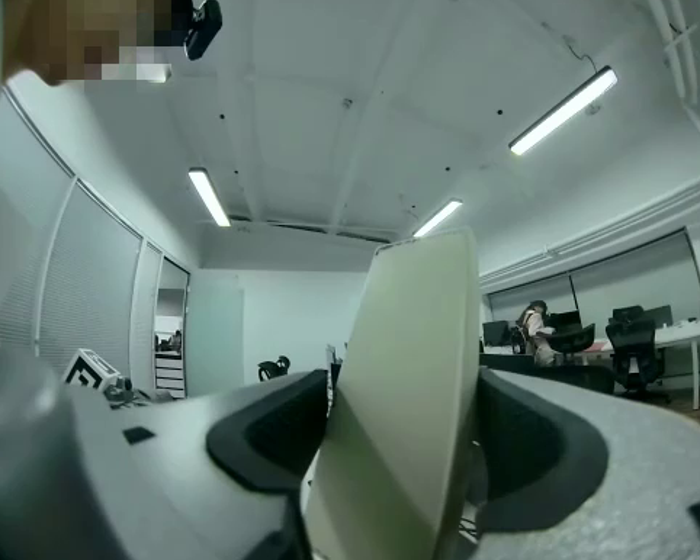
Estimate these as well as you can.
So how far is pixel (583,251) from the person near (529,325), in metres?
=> 1.28 m
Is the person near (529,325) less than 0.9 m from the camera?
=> no
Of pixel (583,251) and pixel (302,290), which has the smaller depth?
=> pixel (583,251)
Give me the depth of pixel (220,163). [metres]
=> 2.88 m
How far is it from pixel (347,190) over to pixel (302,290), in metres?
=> 1.99 m
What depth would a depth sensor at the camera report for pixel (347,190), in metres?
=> 3.16 m
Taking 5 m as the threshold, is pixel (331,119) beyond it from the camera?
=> no
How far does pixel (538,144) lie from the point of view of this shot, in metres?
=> 1.84 m
